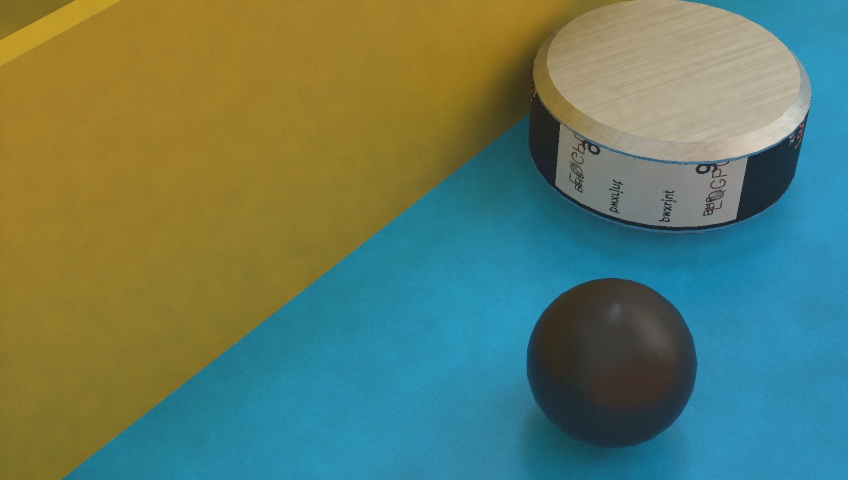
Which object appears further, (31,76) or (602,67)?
(602,67)

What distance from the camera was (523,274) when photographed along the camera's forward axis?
0.42 metres

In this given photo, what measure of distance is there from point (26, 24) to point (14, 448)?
8.60 inches

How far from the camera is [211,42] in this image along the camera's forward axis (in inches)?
13.16

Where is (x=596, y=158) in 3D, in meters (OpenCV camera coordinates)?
(0.051, -0.024, 0.418)

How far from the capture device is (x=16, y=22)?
1.683 feet

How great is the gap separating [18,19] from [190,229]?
0.20 metres

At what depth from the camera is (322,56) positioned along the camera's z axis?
1.219 feet

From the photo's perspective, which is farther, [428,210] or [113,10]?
[428,210]

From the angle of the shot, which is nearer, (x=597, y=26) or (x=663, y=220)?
(x=663, y=220)

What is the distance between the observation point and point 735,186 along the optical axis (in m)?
0.42

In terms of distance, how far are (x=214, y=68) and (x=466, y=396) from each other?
0.364ft

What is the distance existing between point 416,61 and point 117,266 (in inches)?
4.46

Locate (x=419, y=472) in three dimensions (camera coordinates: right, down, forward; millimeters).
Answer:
(-1, 59, 362)

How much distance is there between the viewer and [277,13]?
0.35 metres

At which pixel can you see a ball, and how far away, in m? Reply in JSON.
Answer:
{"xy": [611, 363], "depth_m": 0.340}

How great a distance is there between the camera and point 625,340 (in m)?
0.34

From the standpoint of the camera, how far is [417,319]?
1.324 feet
